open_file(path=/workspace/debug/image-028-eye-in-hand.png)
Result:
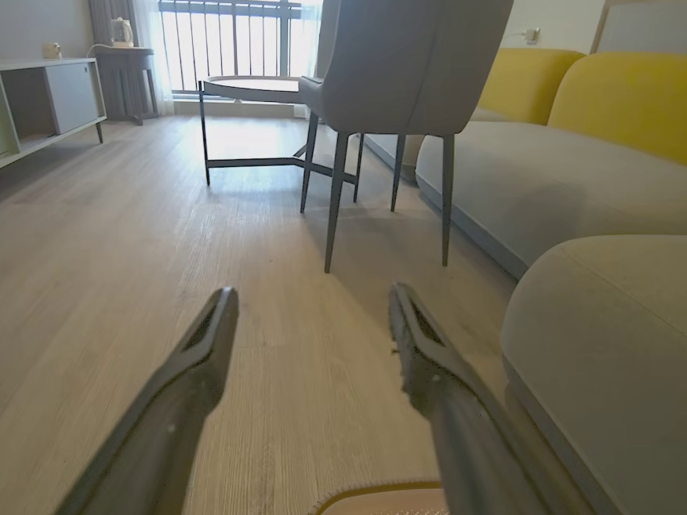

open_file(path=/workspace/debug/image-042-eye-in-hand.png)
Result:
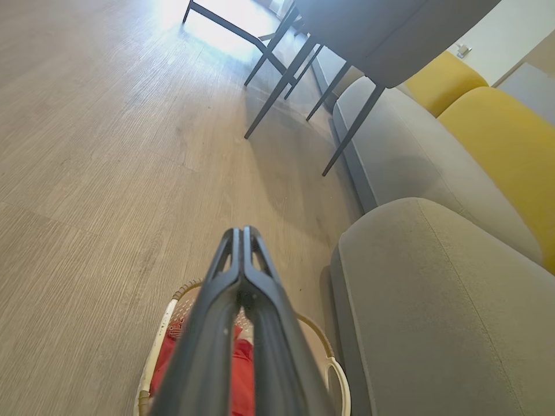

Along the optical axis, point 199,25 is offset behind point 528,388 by 126 cm.
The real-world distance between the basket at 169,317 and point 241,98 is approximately 117 cm.
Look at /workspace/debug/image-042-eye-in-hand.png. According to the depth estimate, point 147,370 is 31 cm from the camera.
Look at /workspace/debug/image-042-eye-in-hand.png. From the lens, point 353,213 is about 118 cm away.
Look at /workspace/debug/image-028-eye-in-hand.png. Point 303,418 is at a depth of 71 cm.
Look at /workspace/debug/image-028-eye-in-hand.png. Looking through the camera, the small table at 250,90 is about 145 cm away.
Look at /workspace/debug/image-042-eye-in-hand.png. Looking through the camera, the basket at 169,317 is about 36 cm away.
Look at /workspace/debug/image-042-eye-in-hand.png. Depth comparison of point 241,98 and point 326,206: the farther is point 241,98.
